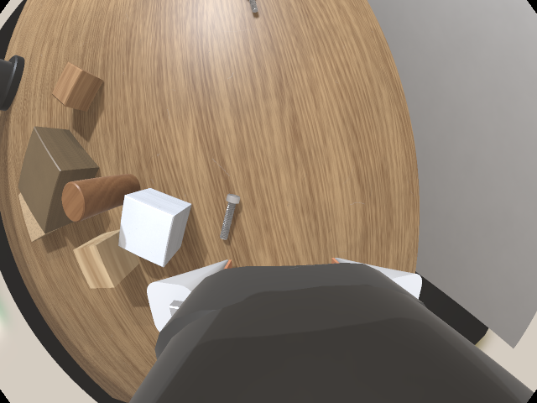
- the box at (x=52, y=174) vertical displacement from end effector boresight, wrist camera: 0.068 m up
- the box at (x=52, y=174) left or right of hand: left
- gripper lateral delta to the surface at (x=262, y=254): 0.015 m left
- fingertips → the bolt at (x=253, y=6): 0.207 m
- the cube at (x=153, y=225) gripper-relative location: 0.079 m left, 0.033 m up, 0.035 m back
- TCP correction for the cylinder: 0.107 m left, 0.052 m up
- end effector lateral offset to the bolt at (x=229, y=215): 0.037 m left
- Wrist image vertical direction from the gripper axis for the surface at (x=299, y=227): up
